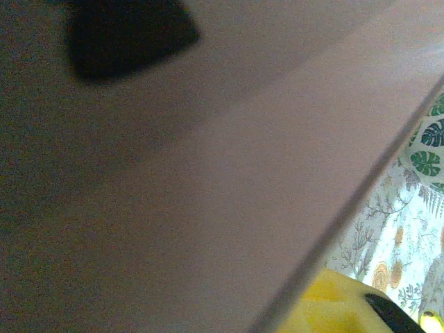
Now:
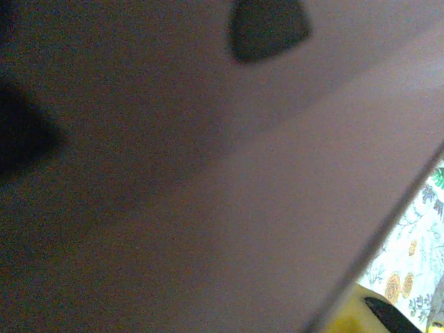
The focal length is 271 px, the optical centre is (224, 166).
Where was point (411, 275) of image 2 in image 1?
[399, 265]
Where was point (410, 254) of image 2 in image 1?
[397, 243]
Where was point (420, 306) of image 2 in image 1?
[411, 296]
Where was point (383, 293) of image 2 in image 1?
[371, 284]
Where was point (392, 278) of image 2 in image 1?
[379, 268]
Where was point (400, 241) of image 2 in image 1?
[385, 229]
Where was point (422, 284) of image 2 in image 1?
[411, 273]
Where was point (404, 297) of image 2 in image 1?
[393, 287]
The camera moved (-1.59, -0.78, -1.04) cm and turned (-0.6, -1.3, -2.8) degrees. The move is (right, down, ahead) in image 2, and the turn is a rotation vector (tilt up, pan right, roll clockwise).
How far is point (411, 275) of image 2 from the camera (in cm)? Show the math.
In image 1: (399, 265)
Lens distortion: small
Corrected for the turn = (399, 265) rotated by (0.6, 1.3, 2.8) degrees = (402, 272)
Shift in x = 402 − 411 = -9 px, too small to triangulate
Depth ≈ 27.8 cm
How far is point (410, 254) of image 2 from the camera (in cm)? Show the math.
In image 1: (397, 243)
Lens distortion: small
Corrected for the turn = (397, 243) rotated by (0.6, 1.3, 2.8) degrees = (401, 250)
Shift in x = 401 − 410 = -9 px, too small to triangulate
Depth ≈ 27.1 cm
